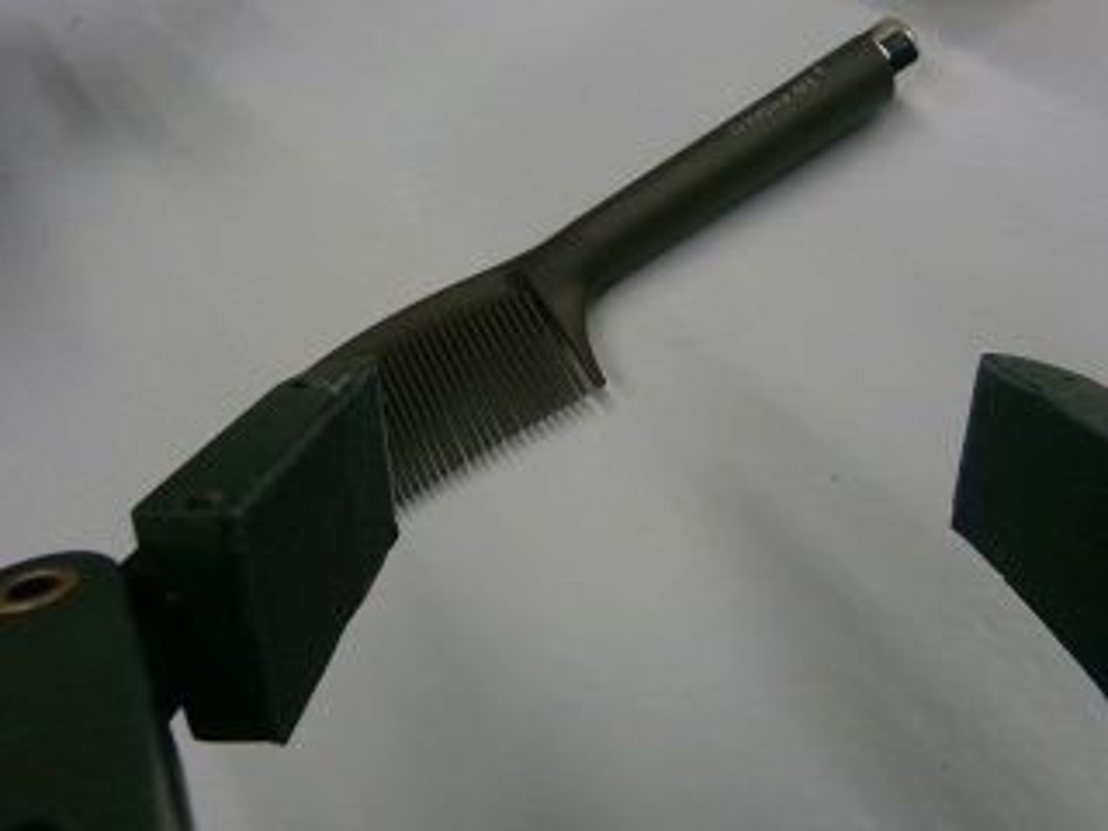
How wide is the handle at (x=825, y=102), for grasping purposes?
1) 0.017 m 2) 0.028 m 3) 0.044 m 4) 0.069 m
=> 1)
What would a ruler say the handle at (x=825, y=102) is, lengthwise?
1) 0.069 m 2) 0.189 m 3) 0.114 m 4) 0.312 m
=> 3)
From the camera, how far is the comb at (x=483, y=354)?
1) 0.433 m 2) 0.288 m 3) 0.191 m
=> 3)
